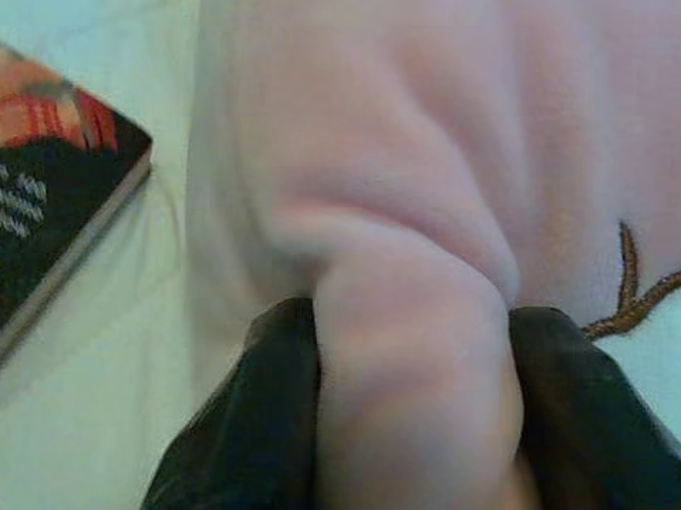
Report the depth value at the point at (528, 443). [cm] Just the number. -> 7.0
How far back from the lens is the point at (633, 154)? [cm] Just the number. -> 10.0
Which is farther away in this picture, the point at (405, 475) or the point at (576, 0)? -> point at (576, 0)
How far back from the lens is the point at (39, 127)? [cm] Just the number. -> 16.3
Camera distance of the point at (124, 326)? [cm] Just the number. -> 15.5
